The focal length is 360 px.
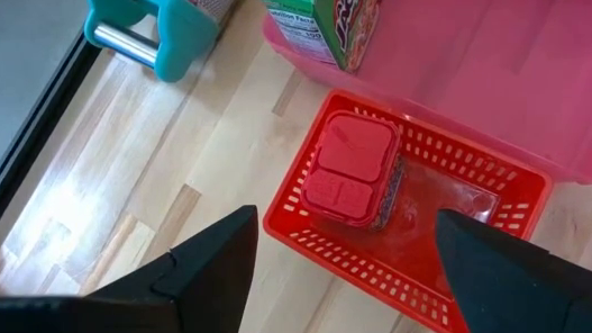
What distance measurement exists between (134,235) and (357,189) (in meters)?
0.242

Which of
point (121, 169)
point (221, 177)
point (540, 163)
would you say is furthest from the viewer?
point (121, 169)

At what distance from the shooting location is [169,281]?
6.5 cm

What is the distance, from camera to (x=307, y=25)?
0.737 feet

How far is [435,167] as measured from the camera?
0.895 feet

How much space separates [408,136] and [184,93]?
0.751 feet

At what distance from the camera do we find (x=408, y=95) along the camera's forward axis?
297 millimetres

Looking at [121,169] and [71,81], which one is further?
[71,81]

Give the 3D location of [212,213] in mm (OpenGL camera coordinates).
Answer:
(-74, -42, -332)

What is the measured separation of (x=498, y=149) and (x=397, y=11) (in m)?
0.165

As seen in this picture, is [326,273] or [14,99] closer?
[326,273]

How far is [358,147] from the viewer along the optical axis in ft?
0.704

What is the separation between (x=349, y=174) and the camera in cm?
21.3

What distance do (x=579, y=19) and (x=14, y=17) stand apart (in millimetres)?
2015

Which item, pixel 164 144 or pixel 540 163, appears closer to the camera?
pixel 540 163

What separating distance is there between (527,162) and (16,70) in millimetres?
1875

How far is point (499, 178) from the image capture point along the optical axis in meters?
0.232

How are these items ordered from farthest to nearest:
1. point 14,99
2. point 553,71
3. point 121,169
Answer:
point 14,99 > point 121,169 > point 553,71

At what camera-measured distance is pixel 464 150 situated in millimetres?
226

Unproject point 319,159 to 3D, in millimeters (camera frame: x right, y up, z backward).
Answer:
(15, 4, -221)

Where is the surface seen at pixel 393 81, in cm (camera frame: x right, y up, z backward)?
(8.3, 7.2, -30.4)

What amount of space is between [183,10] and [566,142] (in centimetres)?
31.8

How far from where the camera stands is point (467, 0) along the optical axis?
0.977 feet
